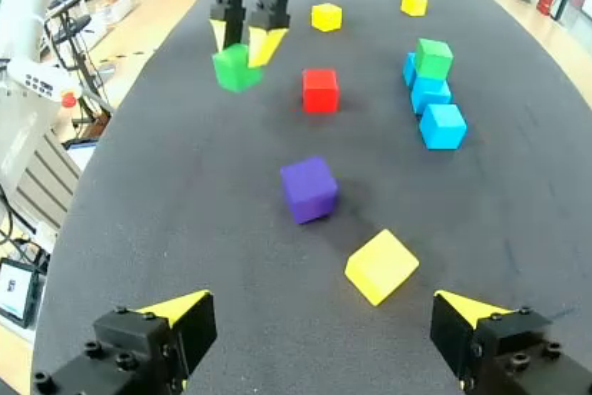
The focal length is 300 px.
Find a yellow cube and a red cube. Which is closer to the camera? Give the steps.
Yellow cube: pixel (382, 266), depth ≈ 16.3 cm
Red cube: pixel (321, 90), depth ≈ 25.4 cm
Comparison: 16.3 < 25.4
Closer to the camera: yellow cube
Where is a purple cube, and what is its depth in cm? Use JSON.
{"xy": [308, 186], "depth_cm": 19.2}
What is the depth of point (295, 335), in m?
0.168
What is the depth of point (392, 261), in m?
0.166
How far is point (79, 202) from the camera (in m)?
0.206
